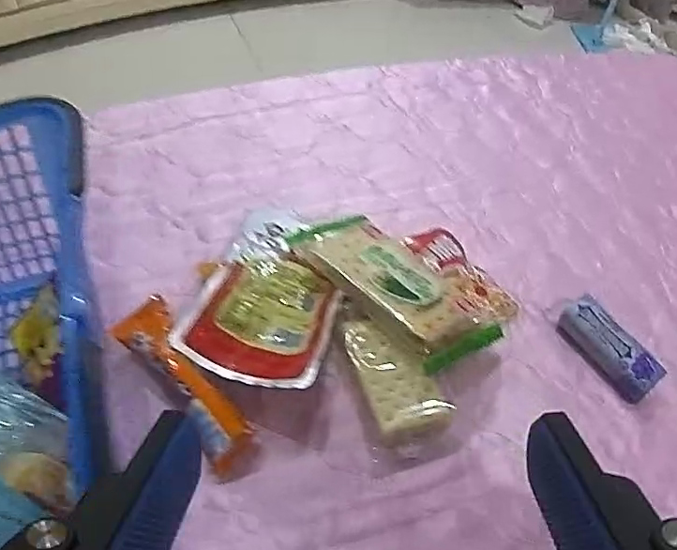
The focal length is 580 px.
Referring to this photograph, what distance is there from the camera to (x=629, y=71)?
0.59 m

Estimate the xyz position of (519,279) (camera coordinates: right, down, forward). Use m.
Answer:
(0.125, 0.003, 0.382)

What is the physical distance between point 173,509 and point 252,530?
0.19 m

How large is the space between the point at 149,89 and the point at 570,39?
4.096 ft

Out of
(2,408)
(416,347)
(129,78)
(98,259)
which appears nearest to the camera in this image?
(2,408)

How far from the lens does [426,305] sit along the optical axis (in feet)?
1.08

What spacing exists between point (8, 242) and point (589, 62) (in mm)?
614

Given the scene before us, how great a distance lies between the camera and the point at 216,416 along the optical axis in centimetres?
28.4

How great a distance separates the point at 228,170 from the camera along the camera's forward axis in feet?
1.42

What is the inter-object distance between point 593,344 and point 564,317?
0.085 feet

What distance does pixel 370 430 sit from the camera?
306 mm

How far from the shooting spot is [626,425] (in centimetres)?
31.1

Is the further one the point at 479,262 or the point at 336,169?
the point at 336,169

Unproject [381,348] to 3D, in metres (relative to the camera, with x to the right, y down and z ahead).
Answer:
(0.024, 0.042, 0.323)

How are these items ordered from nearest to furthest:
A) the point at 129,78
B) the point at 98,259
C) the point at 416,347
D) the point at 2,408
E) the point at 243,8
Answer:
the point at 2,408, the point at 416,347, the point at 98,259, the point at 129,78, the point at 243,8

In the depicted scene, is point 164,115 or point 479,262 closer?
point 479,262

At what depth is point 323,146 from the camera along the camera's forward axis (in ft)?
1.51

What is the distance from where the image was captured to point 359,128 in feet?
1.57

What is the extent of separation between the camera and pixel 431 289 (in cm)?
34.1

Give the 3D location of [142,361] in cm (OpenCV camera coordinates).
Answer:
(-11.5, 5.1, 32.3)

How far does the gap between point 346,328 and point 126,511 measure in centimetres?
25.4

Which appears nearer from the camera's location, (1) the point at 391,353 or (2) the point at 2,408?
(2) the point at 2,408

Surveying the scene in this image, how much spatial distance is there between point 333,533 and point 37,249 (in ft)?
0.82
